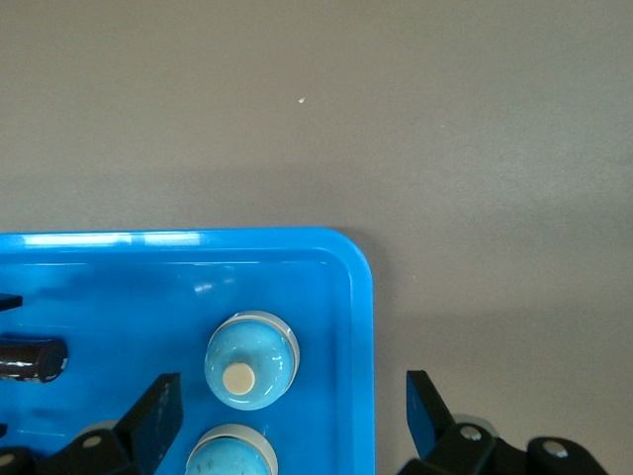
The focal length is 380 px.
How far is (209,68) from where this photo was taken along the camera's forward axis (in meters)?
0.27

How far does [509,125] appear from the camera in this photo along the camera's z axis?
25.6cm

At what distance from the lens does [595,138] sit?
0.25 m

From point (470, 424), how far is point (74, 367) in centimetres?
29.5

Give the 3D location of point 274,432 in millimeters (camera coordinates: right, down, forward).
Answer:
(-32, 141, 276)

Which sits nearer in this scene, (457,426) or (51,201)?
(457,426)

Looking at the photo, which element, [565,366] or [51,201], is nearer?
[565,366]

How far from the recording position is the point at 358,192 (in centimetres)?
26.6

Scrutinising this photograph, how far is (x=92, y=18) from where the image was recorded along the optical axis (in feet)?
0.91

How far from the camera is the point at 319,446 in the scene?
27.4 cm

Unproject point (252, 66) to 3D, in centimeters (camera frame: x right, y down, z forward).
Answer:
(-4.7, -12.1, 26.8)

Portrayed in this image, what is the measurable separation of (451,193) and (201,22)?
214 millimetres

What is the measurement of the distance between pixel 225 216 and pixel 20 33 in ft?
0.67

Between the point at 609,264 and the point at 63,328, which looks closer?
the point at 609,264

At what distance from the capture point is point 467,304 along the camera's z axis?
264 millimetres

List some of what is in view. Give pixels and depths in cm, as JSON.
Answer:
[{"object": "blue bell", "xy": [249, 359], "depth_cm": 23.7}]

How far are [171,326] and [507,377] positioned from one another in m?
0.24

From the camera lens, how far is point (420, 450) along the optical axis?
0.13 meters
